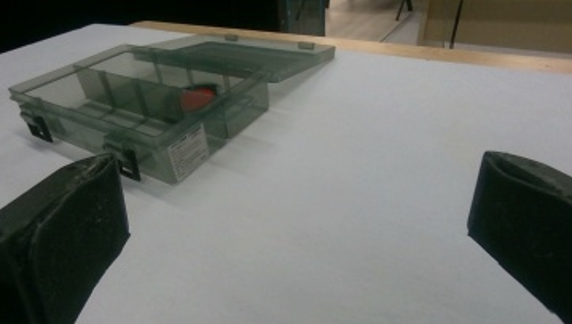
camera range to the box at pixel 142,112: 12.6 inches.
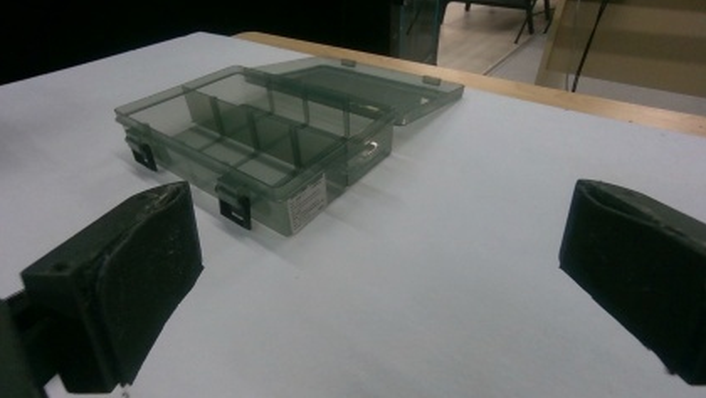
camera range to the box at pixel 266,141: 11.9 inches.
